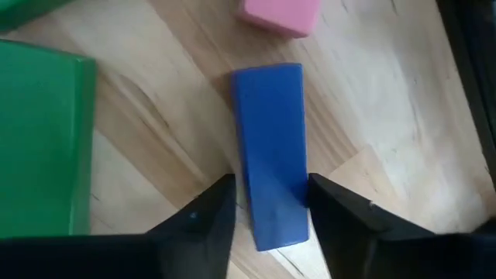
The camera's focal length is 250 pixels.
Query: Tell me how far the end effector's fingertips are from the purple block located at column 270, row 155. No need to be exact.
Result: Distance is 2 centimetres.
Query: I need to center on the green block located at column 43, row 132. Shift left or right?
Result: It's left for the green block located at column 43, row 132.
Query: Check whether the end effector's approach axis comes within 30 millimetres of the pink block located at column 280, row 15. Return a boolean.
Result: False
